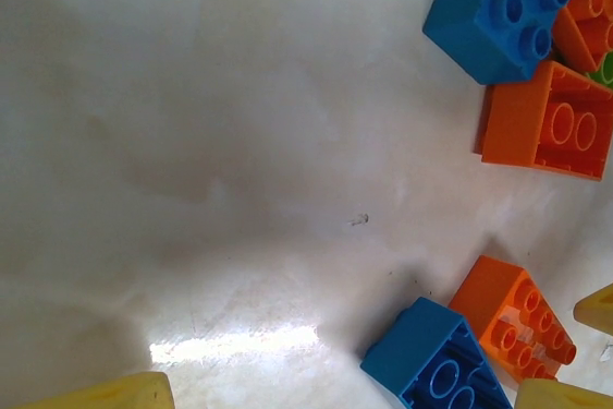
Question: Suppose a hand presses on the camera-view left side of the orange lego located at <514, 323> and shoves it sideways; will the orange lego located at <514, 323> go away from the gripper or toward the gripper?
Answer: away from the gripper

Question: Which side border of the image, left or right, has less space between it and the orange lego located at <514, 323>?
Answer: right

